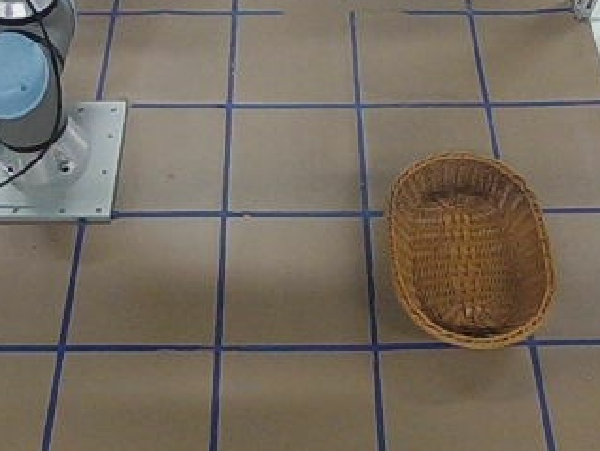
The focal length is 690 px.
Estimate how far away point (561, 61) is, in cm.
135.0
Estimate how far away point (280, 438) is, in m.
0.99
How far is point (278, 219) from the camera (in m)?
1.18
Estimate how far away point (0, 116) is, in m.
1.05
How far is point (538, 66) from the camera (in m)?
1.34
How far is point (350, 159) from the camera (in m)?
1.23
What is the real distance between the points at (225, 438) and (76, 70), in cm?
78.0
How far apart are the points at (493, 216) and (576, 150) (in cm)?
23.2
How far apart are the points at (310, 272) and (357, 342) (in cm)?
14.0
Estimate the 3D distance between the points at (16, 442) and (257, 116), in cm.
68.8
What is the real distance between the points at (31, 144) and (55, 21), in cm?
19.9
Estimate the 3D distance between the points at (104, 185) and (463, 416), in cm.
69.9
